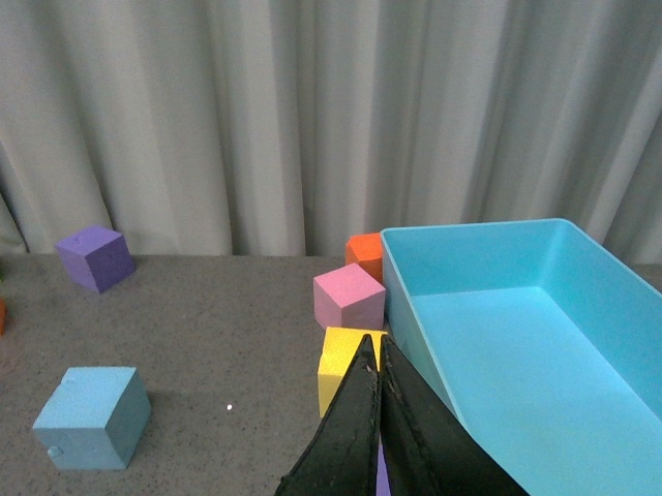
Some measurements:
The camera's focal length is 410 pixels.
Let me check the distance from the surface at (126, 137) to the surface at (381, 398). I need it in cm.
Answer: The surface at (126, 137) and the surface at (381, 398) are 56.0 centimetres apart.
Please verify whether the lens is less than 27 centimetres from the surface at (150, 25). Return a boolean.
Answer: false
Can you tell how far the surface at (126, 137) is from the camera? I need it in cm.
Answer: The z-distance from the camera to the surface at (126, 137) is 53.4 centimetres.
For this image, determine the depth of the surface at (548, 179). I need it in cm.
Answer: The distance between the lens and the surface at (548, 179) is 55.7 centimetres.
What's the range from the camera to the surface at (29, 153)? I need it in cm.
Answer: The distance from the camera to the surface at (29, 153) is 51.7 centimetres.
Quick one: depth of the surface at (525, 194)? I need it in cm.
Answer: The surface at (525, 194) is at a depth of 58.9 centimetres.
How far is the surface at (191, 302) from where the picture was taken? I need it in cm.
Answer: The depth of the surface at (191, 302) is 52.7 centimetres.
